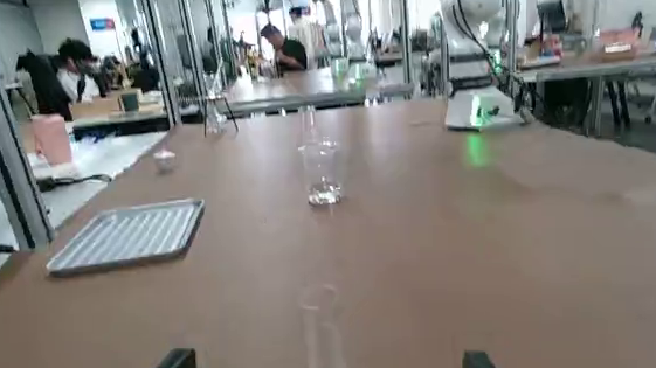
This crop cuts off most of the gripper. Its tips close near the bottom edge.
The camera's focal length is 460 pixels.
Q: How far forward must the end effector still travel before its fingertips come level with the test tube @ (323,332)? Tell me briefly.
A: 1.3 inches forward.
